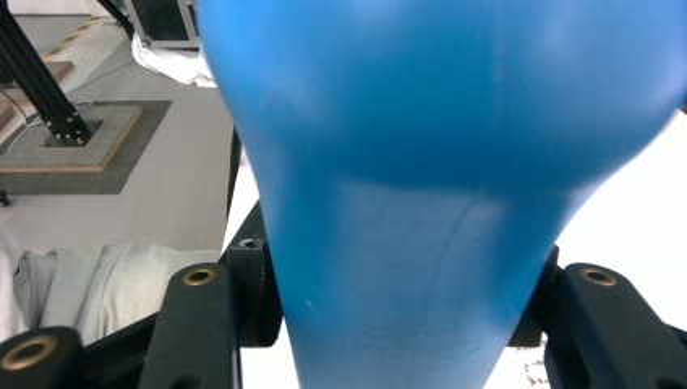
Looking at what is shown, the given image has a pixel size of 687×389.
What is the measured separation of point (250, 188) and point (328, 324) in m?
0.301

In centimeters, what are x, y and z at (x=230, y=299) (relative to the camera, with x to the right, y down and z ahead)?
(-2.1, 1.9, 6.5)

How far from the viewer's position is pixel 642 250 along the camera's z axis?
0.997ft

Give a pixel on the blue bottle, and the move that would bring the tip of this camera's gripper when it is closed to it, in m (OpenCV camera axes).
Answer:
[422, 243], offset (0.002, 0.001, -0.062)

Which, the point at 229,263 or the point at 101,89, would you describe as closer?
the point at 229,263

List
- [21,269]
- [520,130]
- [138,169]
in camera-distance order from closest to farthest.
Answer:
1. [520,130]
2. [21,269]
3. [138,169]

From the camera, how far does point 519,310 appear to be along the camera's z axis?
70 millimetres

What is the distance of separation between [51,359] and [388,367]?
6.0cm

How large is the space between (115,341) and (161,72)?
192.5cm

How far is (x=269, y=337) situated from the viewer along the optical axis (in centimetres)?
7.9

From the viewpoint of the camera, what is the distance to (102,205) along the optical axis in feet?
3.732

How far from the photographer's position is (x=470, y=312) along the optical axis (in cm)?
6.4

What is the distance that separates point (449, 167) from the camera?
0.040 m

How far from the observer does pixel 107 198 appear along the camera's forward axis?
115.5 centimetres

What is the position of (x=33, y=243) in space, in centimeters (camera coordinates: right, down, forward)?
(-91.8, 14.8, 103.6)

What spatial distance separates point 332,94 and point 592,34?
0.027 meters

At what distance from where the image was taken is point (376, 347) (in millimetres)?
71

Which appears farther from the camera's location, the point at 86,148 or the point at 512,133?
the point at 86,148
